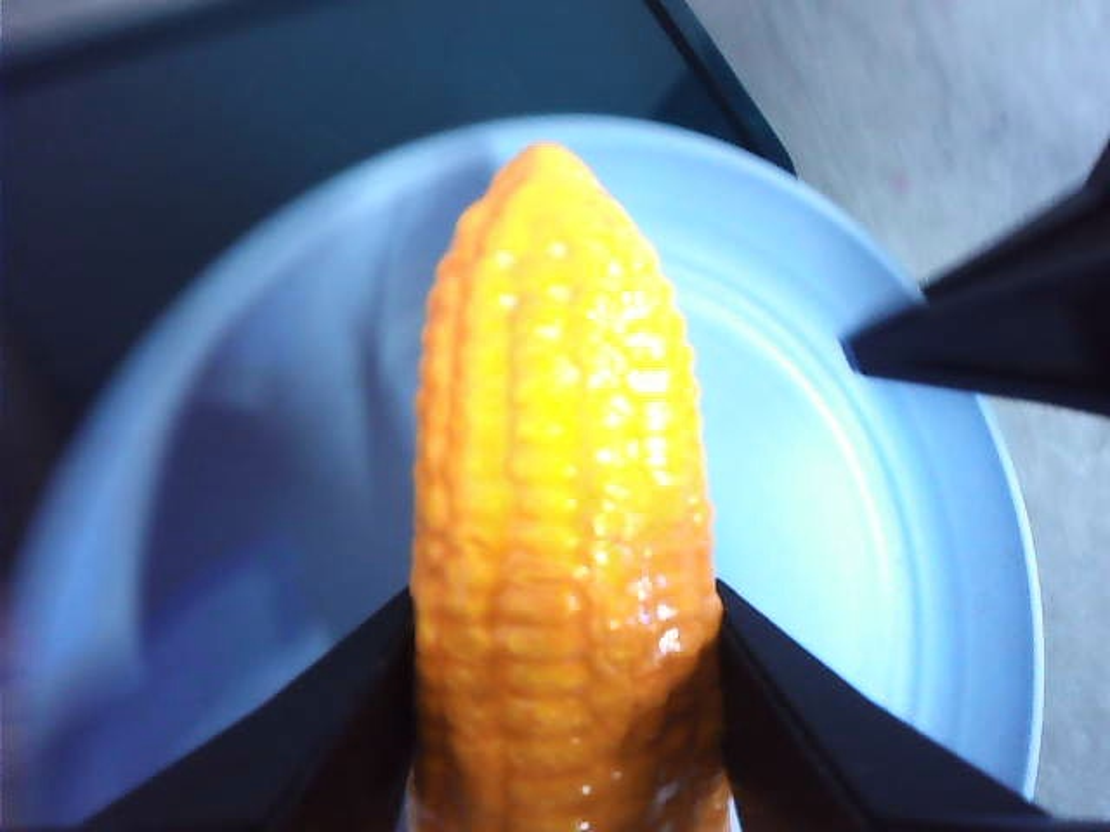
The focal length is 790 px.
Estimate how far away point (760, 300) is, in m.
0.219
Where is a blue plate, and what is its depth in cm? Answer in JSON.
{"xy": [868, 520], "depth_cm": 23.1}
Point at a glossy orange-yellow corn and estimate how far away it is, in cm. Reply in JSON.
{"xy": [566, 520], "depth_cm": 8.8}
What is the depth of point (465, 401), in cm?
9.3
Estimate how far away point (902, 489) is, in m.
0.231
